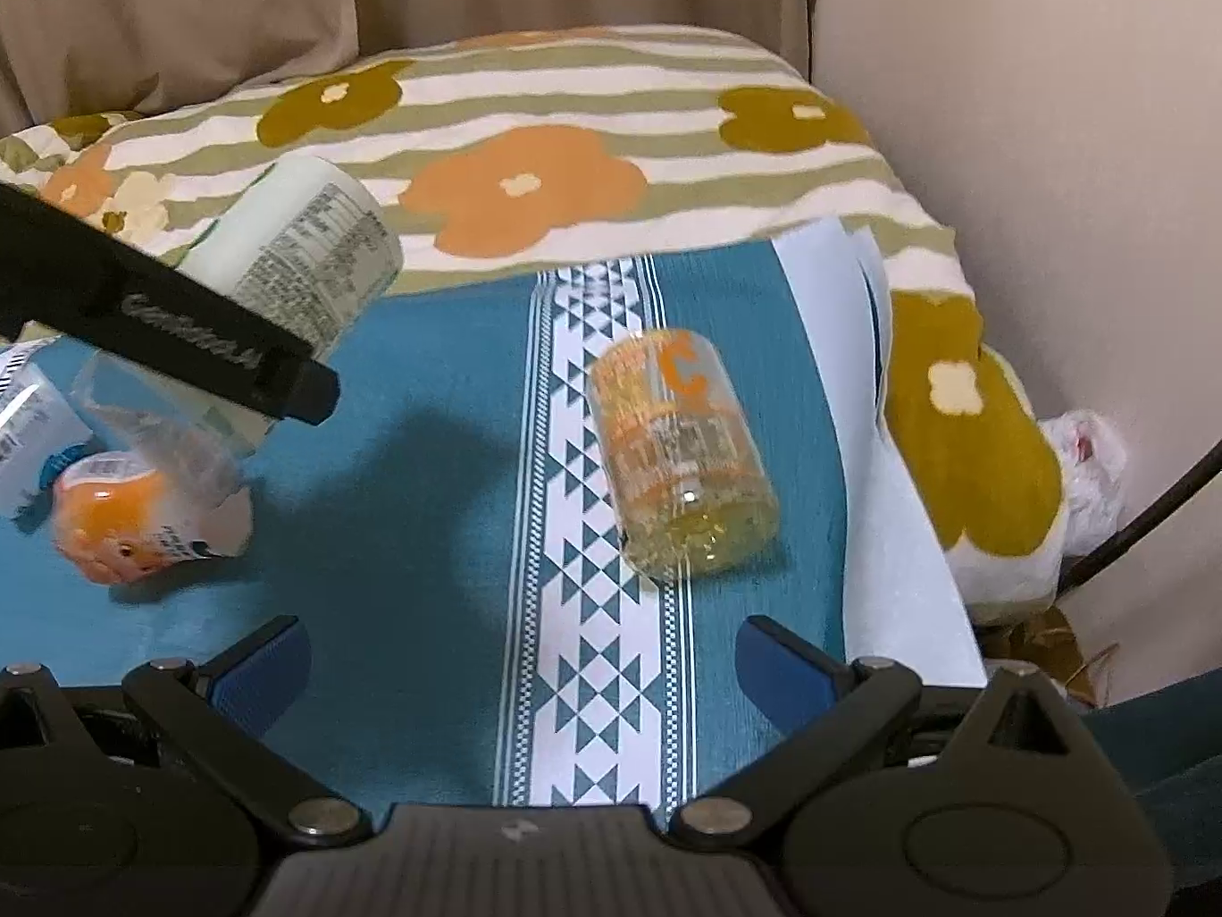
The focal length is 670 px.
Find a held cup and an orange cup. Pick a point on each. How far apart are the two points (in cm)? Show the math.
Held cup: at (301, 245), depth ≈ 17.5 cm
Orange cup: at (681, 460), depth ≈ 22.0 cm
Difference in the image plane ≈ 13.1 cm
Depth difference = 22.0 - 17.5 = 4.5 cm
Straight-line distance = √(difference in the image plane² + depth difference²) = √(13.1² + 4.5²) = 13.9 cm
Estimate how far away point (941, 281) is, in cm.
50.8
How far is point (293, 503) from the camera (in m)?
0.301
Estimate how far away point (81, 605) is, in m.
0.282
